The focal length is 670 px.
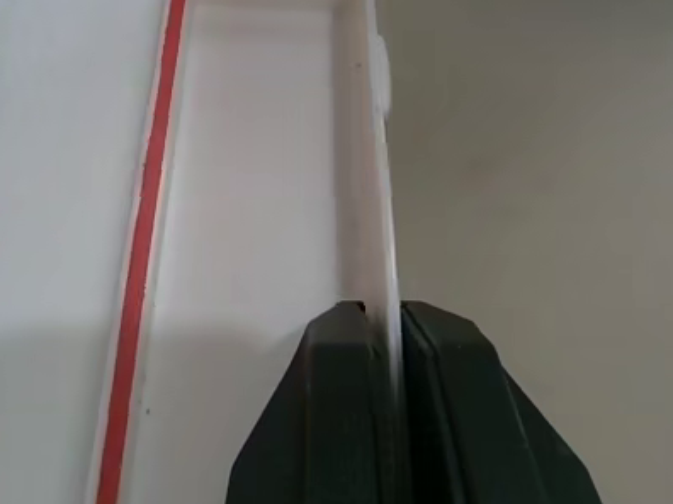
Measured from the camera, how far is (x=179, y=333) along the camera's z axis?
0.338 feet

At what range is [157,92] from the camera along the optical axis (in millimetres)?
128

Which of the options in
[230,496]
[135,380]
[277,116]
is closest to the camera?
[230,496]

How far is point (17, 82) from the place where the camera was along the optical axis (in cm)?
12.2

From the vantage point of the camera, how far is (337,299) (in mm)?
107

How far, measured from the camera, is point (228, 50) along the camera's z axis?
0.444 ft

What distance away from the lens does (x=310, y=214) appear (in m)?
0.117

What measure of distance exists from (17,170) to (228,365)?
0.167ft

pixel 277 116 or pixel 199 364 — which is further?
pixel 277 116

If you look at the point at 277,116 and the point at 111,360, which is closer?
the point at 111,360

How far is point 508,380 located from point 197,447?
0.045 meters

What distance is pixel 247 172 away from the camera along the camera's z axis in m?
0.121

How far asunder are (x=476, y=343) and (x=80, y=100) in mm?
88

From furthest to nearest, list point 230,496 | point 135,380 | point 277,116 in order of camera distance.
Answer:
1. point 277,116
2. point 135,380
3. point 230,496

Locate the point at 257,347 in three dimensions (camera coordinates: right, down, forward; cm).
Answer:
(-1.2, 1.5, 10.3)

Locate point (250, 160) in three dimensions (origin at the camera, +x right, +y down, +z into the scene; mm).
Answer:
(-16, -17, 122)

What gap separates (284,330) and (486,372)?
0.039 meters

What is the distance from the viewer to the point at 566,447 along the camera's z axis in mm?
67

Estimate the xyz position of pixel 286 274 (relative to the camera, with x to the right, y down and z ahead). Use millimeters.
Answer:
(-8, 4, 110)

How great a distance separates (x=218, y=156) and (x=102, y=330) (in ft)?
0.127

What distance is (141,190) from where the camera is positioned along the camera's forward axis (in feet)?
0.383

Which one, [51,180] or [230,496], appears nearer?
[230,496]

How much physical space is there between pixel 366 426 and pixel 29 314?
0.060 m
